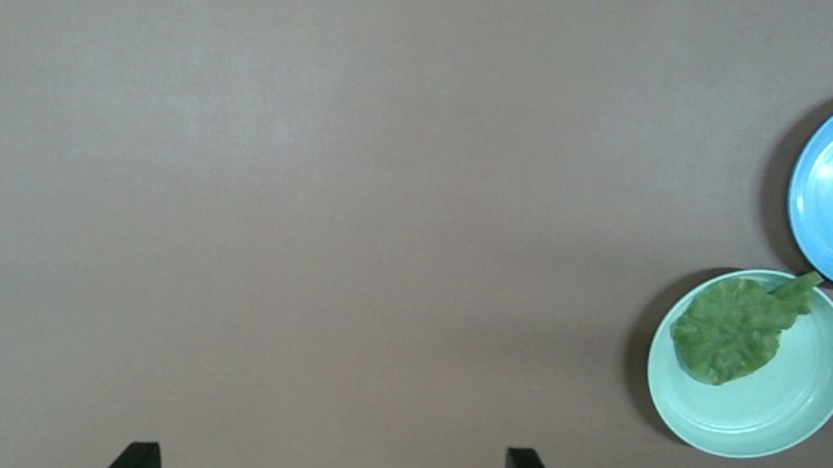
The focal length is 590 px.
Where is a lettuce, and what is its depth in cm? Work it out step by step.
Pixel: (729, 331)
Edge pixels: (709, 287), (779, 344)
Apparent span = √((779 - 709)² + (344 - 287)²) = 90 px
Real span ≈ 9.4 cm
Depth = focal length · real span / apparent span = 590 · 9.4 / 90 = 61.6 cm
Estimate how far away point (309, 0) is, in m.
0.576
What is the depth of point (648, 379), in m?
0.595
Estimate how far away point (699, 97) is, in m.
0.569
